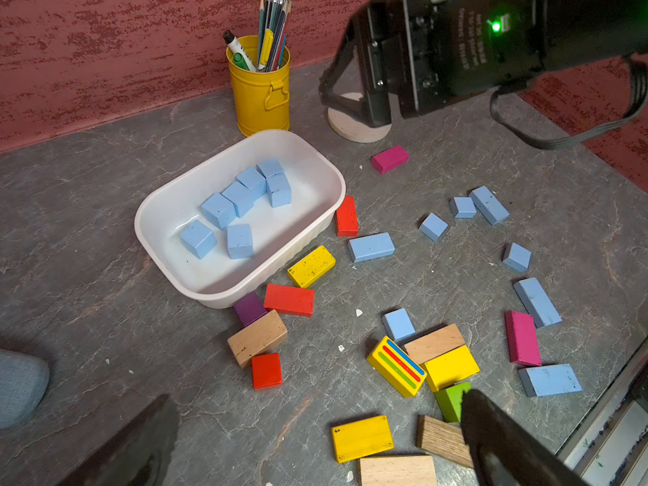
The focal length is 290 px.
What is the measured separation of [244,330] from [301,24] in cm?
55.8

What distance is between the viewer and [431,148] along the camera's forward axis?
0.536m

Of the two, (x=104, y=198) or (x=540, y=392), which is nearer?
(x=540, y=392)

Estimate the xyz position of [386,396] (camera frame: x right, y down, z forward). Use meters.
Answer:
(0.071, 0.162, 0.325)

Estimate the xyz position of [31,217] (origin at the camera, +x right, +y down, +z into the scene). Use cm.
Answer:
(-39.5, -3.3, 38.0)

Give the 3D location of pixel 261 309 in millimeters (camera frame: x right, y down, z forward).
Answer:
(-73, 71, 329)

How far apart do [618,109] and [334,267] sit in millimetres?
639

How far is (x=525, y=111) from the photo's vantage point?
625 millimetres

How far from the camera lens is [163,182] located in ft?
1.421

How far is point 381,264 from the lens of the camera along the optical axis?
0.406 m

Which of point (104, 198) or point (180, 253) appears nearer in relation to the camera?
point (180, 253)

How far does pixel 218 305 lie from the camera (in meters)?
0.309

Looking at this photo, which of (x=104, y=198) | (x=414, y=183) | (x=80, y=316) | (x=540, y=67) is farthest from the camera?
(x=414, y=183)

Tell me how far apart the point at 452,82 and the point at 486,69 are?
2.2cm

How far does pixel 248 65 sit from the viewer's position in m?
0.435

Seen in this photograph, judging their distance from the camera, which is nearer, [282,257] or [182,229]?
[282,257]

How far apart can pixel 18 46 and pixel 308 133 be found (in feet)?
1.338

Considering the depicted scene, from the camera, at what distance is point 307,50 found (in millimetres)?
618

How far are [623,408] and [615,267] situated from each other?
203 millimetres

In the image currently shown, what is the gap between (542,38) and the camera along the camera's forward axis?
0.481ft

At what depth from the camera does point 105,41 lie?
0.417 metres

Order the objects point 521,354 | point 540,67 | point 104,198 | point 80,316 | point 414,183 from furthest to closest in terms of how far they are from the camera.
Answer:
1. point 414,183
2. point 104,198
3. point 521,354
4. point 80,316
5. point 540,67

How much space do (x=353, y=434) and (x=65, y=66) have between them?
600 mm
